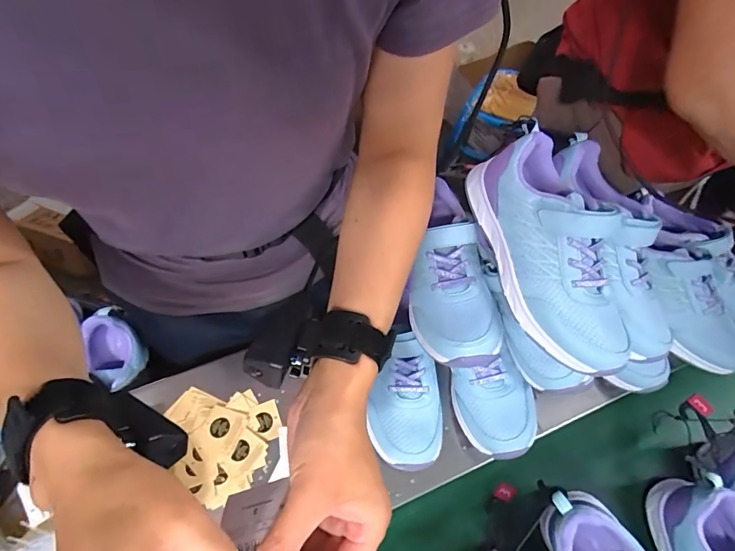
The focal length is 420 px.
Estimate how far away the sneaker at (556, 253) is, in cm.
40.5
